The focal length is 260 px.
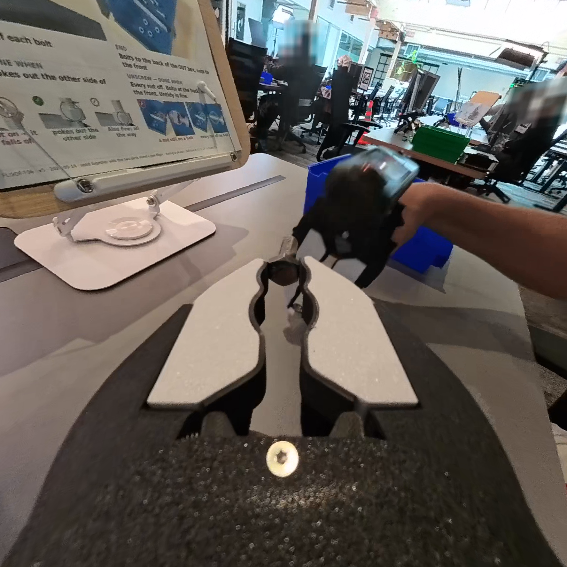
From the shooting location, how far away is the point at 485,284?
47.6cm

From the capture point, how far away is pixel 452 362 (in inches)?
12.60

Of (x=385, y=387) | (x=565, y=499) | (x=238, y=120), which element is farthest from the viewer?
(x=238, y=120)

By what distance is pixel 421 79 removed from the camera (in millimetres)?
2293

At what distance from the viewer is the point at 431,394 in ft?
0.211

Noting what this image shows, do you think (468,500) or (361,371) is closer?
(468,500)

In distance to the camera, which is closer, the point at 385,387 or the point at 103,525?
the point at 103,525

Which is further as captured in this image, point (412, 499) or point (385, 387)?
point (385, 387)

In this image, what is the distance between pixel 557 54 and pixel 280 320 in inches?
300.19

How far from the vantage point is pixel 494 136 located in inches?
104.38

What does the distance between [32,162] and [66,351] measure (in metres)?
0.164

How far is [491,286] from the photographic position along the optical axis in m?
0.475

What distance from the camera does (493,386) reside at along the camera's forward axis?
0.995 ft

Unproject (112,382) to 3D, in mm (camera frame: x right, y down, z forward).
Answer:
(-44, 26, 68)

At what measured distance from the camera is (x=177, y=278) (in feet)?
1.127

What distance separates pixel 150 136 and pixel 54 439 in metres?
0.286

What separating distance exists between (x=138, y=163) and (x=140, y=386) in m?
0.273

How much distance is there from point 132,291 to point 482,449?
0.344 m

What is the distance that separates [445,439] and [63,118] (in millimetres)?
322

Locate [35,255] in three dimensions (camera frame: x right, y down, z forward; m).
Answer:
(-0.308, -0.035, 0.324)

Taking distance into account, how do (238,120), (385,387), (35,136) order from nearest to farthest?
(385,387), (35,136), (238,120)

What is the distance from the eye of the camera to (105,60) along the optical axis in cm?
23.9

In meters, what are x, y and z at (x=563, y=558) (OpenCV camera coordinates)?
(0.211, 0.207, 0.194)
